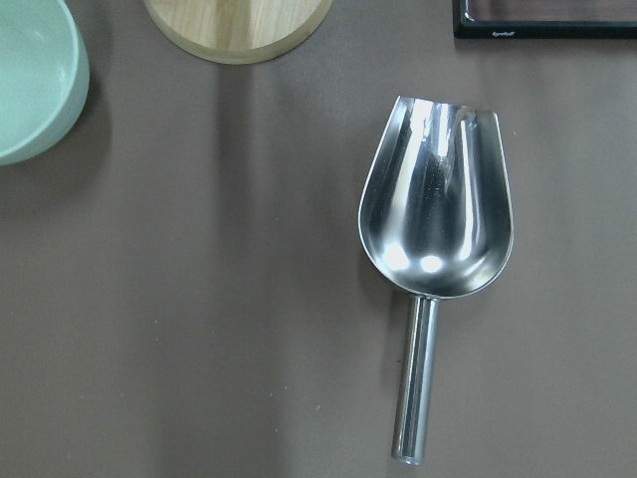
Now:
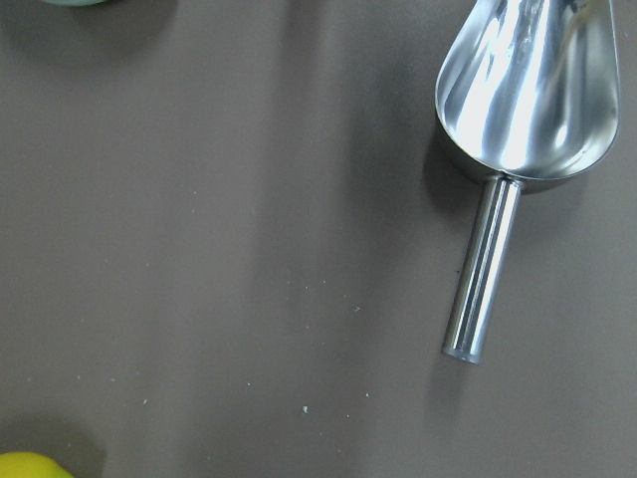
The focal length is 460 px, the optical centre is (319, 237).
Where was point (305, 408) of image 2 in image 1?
out of view
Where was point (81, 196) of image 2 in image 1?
[47, 338]
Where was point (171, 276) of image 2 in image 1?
[145, 401]
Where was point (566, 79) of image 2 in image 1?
[469, 189]
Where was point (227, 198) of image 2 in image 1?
[187, 322]
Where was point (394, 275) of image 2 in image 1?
[345, 372]
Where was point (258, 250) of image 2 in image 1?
[222, 366]
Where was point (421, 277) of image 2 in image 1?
[369, 371]
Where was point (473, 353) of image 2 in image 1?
[416, 456]
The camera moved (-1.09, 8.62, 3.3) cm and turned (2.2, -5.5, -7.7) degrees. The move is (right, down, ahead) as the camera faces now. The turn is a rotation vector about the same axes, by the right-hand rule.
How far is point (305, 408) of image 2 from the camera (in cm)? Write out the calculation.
Same point in image 1: out of view, so can't triangulate
Estimated depth ≈ 27.2 cm
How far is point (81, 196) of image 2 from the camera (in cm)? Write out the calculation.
Same point in image 1: (47, 338)
Lens distortion: small
Without the rotation = (47, 338) rotated by (-2.2, 5.5, 7.7) degrees = (90, 318)
Parallax in y = 318 - 196 = 122 px
Pixels from centre = 318 - 237 = 81 px
Depth = (focal length * move down - pixels from centre * move ahead) / parallax = (460 * 8.62 - 81 * 3.3) / 122 = (3965.2 - 267.3) / 122 = 3697.9 / 122 = 30.3 cm
